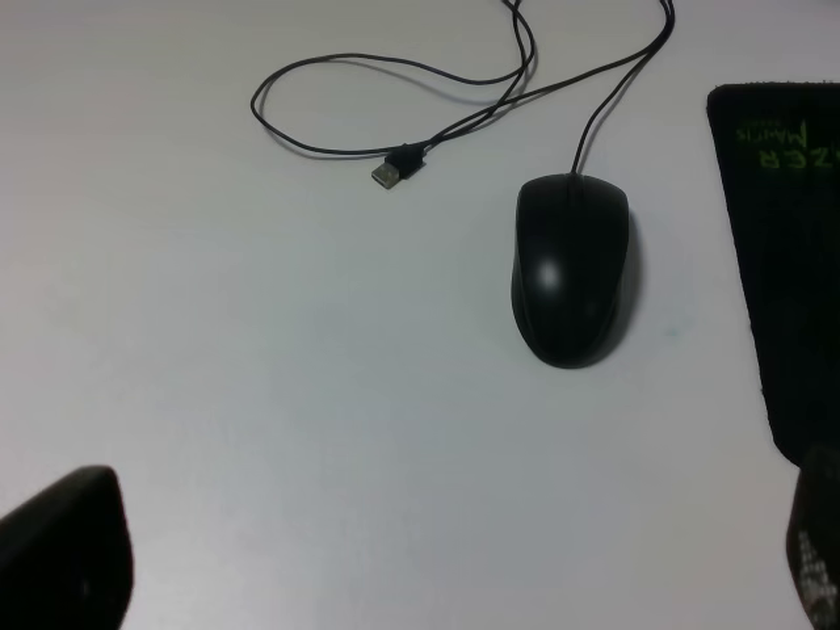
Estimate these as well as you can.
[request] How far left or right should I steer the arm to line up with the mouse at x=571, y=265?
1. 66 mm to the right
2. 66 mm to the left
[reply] 1
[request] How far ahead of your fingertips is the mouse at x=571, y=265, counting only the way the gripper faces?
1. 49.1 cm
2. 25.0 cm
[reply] 2
